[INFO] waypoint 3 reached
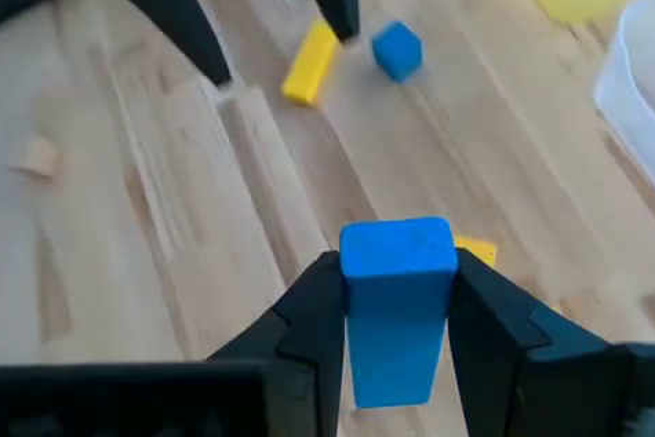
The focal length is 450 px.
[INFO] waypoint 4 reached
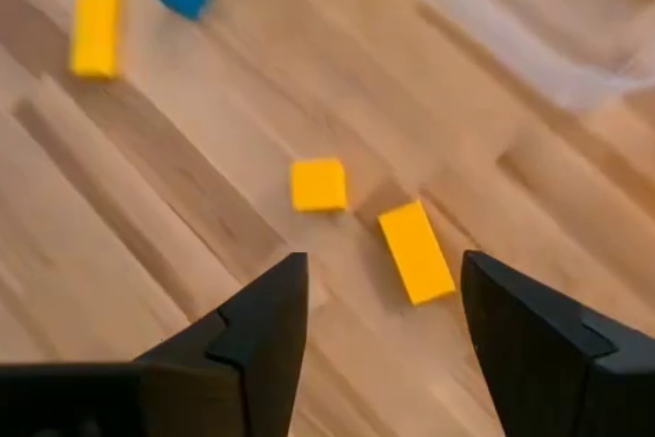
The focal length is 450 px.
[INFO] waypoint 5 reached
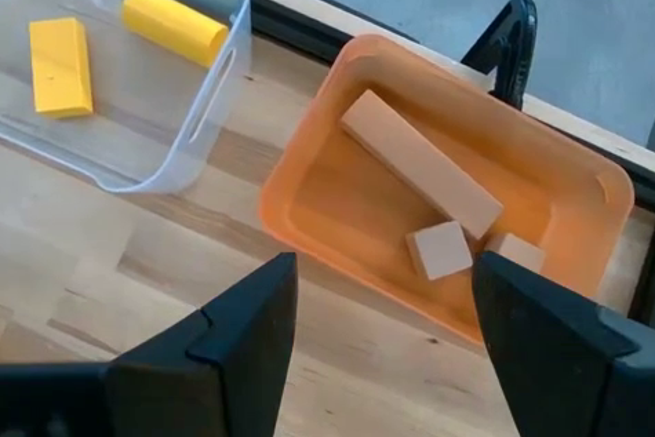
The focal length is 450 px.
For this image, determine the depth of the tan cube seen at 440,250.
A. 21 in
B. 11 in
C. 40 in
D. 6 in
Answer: B
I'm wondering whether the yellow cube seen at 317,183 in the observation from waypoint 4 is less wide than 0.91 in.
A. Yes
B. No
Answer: B
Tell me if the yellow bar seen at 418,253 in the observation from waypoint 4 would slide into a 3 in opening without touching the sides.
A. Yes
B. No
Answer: A
